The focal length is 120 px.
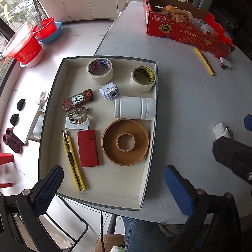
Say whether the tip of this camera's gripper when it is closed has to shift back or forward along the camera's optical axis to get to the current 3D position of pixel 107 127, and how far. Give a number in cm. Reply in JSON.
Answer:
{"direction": "forward", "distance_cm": 7.7}

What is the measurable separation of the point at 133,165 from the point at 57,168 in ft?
0.50

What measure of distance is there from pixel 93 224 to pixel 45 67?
1.44 m

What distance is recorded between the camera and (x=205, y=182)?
21.2 centimetres

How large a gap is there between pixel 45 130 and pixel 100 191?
16.2cm

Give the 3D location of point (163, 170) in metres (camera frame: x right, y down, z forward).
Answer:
(0.075, 0.086, 0.217)

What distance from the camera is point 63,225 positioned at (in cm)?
64.1

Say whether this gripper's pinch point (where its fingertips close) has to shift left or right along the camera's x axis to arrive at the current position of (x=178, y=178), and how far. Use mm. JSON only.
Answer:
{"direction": "right", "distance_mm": 56}

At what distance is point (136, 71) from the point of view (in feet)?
0.73

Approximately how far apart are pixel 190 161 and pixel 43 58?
54.42 inches

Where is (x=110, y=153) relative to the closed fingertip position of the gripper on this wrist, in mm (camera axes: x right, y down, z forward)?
(-13, 7, 77)

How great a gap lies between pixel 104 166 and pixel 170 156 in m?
0.13

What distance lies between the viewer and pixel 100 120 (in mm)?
222

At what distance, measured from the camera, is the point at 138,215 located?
7.91 inches

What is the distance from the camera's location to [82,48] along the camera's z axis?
0.86 m

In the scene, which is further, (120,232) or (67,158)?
(120,232)

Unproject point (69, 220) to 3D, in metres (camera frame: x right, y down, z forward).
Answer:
(-0.437, 0.767, 0.652)

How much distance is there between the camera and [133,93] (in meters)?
0.23

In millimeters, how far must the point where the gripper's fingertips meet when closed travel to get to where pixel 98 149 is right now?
93

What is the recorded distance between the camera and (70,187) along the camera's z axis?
0.20 metres

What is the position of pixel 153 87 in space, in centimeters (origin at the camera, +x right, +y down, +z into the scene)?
(5.6, -7.4, 22.1)

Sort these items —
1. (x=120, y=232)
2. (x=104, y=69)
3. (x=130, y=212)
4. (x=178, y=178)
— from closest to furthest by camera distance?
(x=178, y=178), (x=130, y=212), (x=104, y=69), (x=120, y=232)

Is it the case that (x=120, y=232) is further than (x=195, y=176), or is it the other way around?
(x=120, y=232)

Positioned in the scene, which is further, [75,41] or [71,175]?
[75,41]

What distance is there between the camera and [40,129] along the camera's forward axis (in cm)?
76.2

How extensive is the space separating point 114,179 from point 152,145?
0.10 meters

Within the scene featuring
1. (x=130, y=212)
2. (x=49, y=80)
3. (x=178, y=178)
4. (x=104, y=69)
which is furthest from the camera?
(x=49, y=80)
